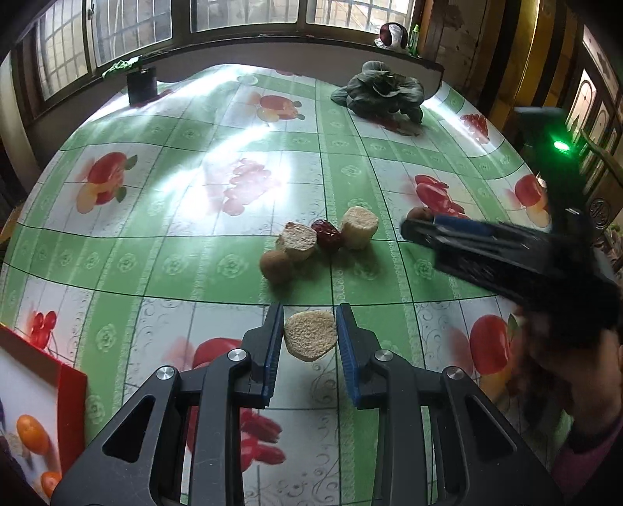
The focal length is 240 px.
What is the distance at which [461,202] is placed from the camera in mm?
249

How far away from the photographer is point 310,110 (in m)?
0.36

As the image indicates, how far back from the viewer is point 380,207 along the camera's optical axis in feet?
0.73

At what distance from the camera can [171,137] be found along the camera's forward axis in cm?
25.1

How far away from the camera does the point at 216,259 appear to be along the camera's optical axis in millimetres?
175

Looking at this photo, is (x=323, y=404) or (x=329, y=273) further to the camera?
(x=329, y=273)

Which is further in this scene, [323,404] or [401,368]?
[323,404]

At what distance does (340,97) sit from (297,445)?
50.0 cm

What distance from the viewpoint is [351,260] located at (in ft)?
0.60

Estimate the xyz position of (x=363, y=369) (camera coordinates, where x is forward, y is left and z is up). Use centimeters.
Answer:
(7.4, -1.9, -3.9)

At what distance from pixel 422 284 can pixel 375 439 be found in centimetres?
12.1

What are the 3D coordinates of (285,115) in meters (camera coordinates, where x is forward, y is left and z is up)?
(0.332, 0.036, 0.218)

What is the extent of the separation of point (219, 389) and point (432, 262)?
188mm

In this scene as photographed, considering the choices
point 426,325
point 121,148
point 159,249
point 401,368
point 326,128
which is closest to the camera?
point 401,368

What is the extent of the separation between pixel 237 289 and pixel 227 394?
0.11m

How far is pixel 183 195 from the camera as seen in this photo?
21.4cm

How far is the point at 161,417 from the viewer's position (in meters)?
0.04

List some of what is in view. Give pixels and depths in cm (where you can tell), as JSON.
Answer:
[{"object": "black pot", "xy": [142, 83], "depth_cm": 25.6}, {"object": "dark leafy vegetable", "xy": [384, 91], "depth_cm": 33.8}, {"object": "red-edged box", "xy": [35, 412]}, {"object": "brown round fruit", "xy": [275, 266], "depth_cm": 15.4}, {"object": "dark red date", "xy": [328, 233], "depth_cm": 17.6}]
